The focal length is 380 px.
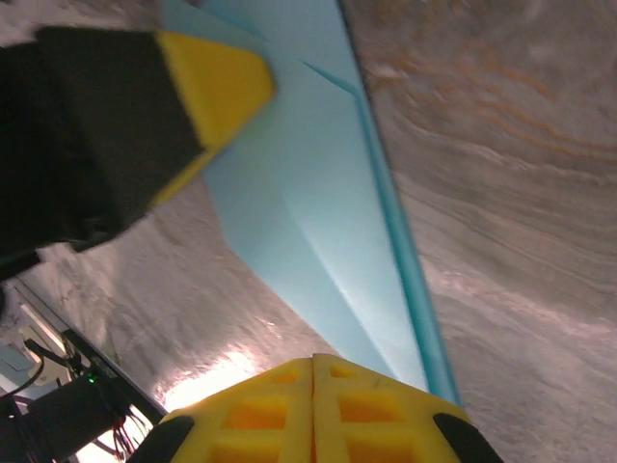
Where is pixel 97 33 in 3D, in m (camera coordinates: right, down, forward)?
(-0.060, -0.056, 0.105)

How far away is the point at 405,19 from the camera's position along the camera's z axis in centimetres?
10.4

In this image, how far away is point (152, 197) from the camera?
4.56 inches

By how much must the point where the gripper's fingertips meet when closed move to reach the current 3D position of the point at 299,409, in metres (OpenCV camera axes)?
(-0.003, -0.004, -0.027)

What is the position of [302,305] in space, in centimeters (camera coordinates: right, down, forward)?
(-0.3, 3.2, 16.5)

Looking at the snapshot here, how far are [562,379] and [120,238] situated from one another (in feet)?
0.873

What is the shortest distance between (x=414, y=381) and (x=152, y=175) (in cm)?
11.5

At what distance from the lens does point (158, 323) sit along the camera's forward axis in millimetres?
270

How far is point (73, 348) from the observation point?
0.415 metres

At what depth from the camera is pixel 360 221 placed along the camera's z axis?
0.437 feet

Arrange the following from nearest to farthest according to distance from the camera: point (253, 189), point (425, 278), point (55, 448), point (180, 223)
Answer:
point (425, 278) → point (253, 189) → point (180, 223) → point (55, 448)

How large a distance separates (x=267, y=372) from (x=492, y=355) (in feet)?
0.245

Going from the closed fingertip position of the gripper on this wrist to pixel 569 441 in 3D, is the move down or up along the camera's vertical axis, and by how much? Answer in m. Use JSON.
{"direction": "down", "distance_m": 0.026}

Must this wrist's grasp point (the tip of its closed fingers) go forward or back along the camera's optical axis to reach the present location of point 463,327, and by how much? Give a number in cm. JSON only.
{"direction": "forward", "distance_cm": 2.6}

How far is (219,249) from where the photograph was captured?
0.632 ft

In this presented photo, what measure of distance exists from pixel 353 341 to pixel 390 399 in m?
0.083

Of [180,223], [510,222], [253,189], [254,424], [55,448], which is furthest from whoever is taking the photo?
[55,448]

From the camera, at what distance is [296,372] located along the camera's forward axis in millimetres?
81

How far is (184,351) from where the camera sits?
0.255 m

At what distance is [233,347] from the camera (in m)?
0.213

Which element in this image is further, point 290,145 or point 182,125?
point 290,145

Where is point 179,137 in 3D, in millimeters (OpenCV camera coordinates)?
(-40, -29, 114)

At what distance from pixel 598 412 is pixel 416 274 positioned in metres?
0.060

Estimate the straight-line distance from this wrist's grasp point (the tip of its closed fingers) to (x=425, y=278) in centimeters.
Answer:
5.2

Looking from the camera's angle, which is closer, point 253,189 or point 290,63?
point 290,63

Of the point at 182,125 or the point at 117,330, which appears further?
the point at 117,330

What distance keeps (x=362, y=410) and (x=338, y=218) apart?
7.7 centimetres
